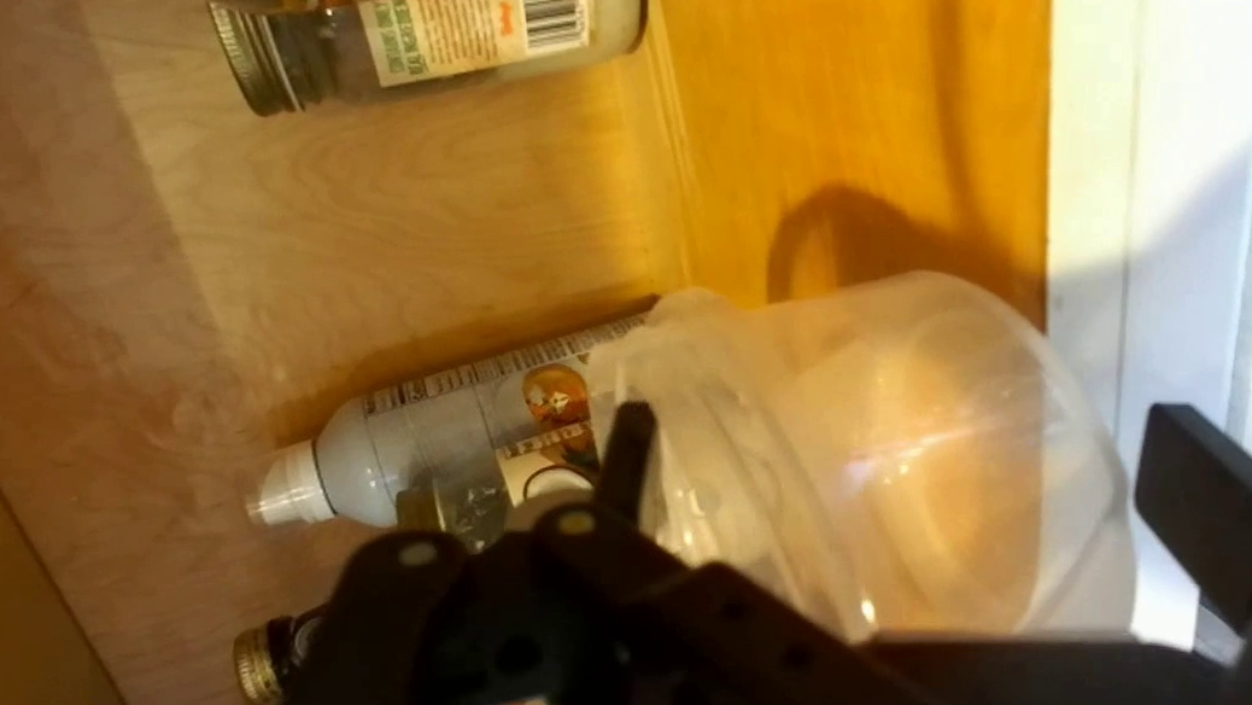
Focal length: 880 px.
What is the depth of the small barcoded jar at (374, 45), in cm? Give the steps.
True span ~ 13.9 cm
Edges: (228, 61), (644, 17)
Apparent span = sqrt((644 - 228)**2 + (61 - 17)**2) = 418 px
Depth = focal length * true span / apparent span = 880 * 13.9 / 418 = 29.3 cm
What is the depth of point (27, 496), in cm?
36.3
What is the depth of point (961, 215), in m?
0.184
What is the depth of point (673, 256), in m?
0.394
